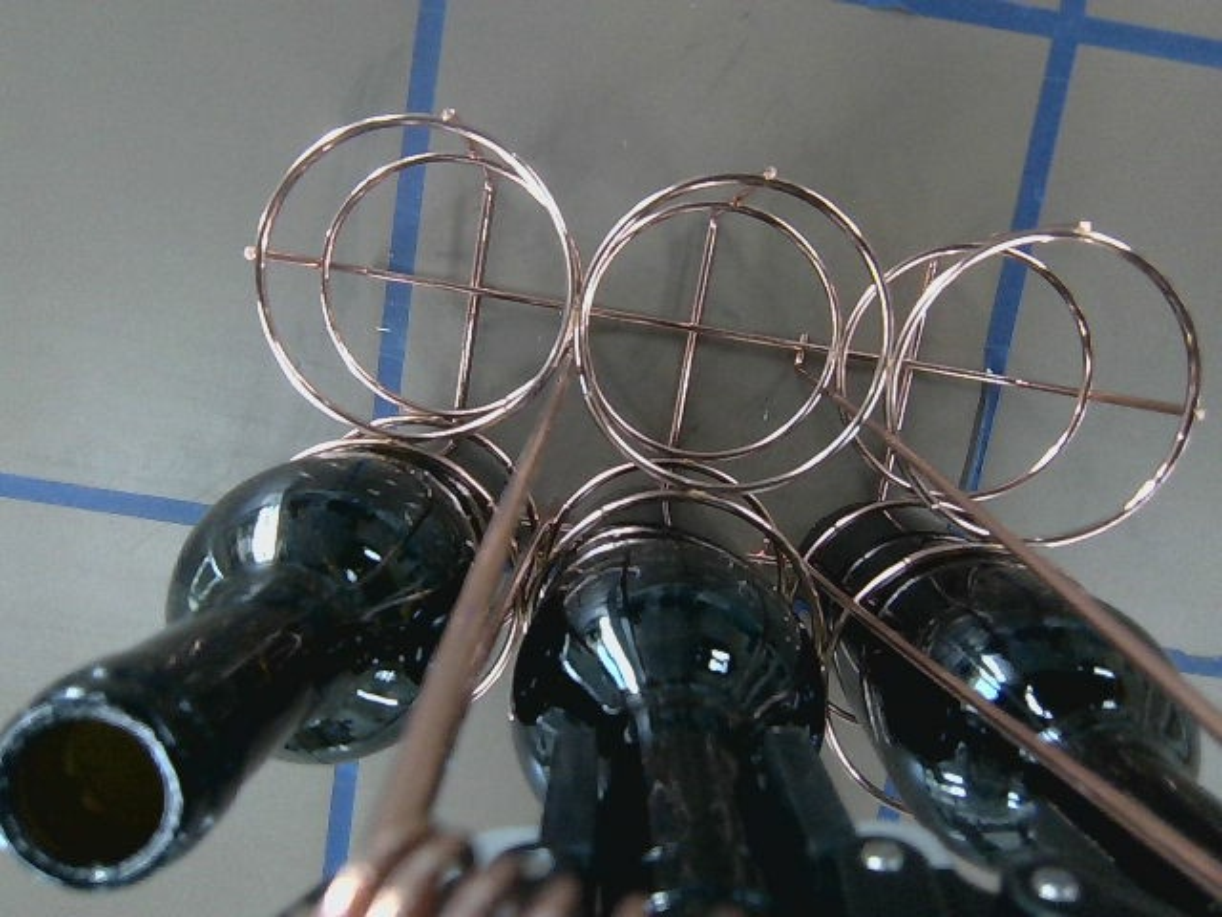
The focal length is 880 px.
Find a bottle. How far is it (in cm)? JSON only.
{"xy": [316, 583], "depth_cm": 17.2}
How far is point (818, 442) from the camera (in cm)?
35.5
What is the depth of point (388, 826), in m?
0.116
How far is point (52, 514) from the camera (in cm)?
36.4
